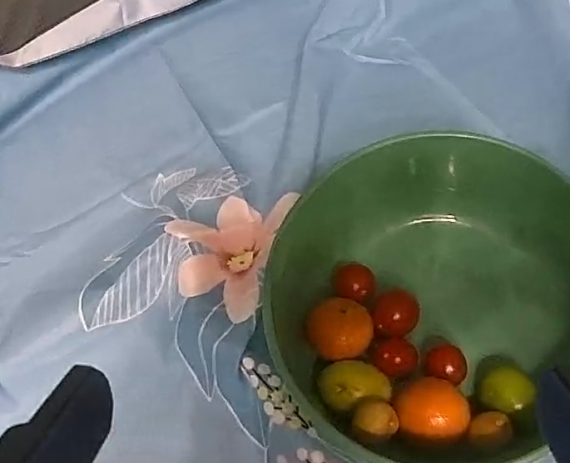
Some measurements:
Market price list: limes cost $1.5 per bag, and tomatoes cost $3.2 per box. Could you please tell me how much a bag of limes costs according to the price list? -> $1.5 per bag
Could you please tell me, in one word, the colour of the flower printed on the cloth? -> Pink
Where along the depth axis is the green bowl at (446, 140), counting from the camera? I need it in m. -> It's roughly 0.301 m from the lens.
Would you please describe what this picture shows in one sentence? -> A green bowl holding small red, orange, yellow and green fruits sits on a light blue cloth with a floral print, with dark gripper fingers at the lower edges.
